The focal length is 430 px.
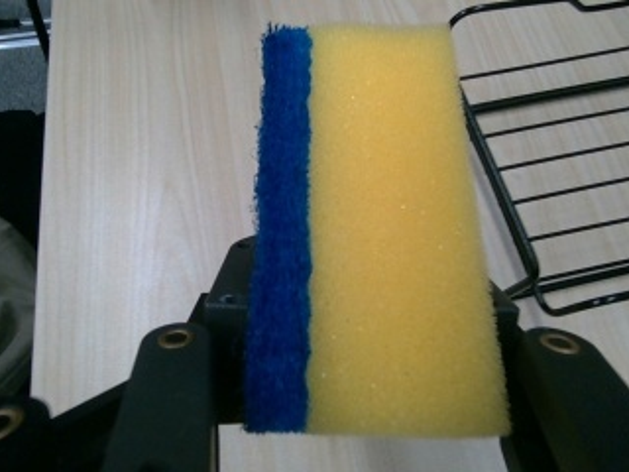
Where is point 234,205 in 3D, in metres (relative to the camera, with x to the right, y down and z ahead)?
(-0.043, -0.016, 0.228)

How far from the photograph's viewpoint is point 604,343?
20.5 centimetres

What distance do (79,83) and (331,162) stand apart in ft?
0.818

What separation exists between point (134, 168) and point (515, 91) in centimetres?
22.7

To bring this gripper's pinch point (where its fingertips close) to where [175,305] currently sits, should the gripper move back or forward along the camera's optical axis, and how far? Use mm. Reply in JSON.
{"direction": "forward", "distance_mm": 95}

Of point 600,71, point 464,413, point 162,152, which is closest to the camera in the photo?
point 464,413

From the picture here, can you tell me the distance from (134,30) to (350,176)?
267 millimetres

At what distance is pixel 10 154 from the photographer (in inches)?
13.08

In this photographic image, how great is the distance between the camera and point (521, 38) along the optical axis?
27.4 cm

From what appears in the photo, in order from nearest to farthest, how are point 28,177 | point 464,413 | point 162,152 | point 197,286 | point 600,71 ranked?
point 464,413, point 197,286, point 162,152, point 600,71, point 28,177

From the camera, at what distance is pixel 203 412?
0.056m

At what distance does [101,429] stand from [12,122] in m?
0.386

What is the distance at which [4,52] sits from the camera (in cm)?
107.5

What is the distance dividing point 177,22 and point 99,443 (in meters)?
0.279

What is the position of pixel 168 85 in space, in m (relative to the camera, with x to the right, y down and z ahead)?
(-0.090, -0.092, 0.257)

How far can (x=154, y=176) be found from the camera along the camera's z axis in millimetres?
233

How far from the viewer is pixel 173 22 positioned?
27.6 cm

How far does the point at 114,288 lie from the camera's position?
209mm

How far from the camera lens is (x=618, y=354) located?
204 millimetres

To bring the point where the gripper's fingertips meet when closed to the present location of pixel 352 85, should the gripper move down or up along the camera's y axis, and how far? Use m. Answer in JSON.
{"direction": "up", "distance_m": 0.033}

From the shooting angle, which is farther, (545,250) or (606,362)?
(545,250)

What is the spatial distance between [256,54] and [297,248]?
232 mm

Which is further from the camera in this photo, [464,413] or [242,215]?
[242,215]

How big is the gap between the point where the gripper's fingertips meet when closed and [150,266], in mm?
135

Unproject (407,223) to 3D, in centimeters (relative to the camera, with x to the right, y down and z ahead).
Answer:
(1.5, -0.2, 7.0)

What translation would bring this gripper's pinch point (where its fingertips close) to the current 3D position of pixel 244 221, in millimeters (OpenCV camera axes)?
(-41, -14, 112)

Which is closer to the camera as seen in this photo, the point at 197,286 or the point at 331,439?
the point at 331,439
